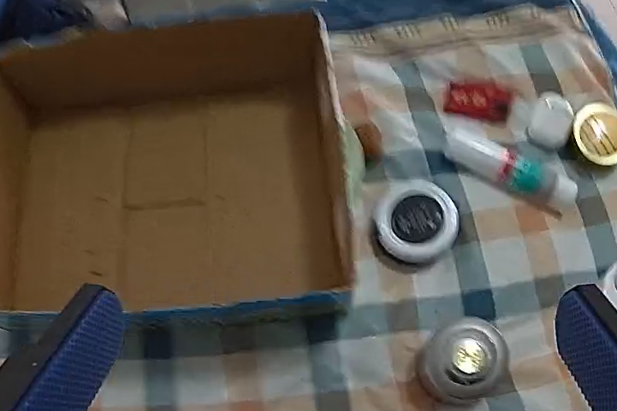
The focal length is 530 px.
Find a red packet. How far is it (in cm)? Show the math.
Pixel: (477, 100)
Endpoints: (445, 90), (511, 107)
Apparent size = sqrt((511 - 445)^2 + (107 - 90)^2) = 68 px
True size: about 7.0 cm
Depth = focal length * true size / apparent size = 530 * 7.0 / 68 = 54.6 cm
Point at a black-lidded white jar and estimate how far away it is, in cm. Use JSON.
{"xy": [414, 224], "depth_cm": 44.3}
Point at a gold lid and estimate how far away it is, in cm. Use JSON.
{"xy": [601, 134], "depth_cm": 48.3}
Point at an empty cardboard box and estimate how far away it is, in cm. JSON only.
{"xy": [156, 168], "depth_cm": 48.0}
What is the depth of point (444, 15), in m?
0.556
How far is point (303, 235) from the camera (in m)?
0.452
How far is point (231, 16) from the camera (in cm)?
44.5
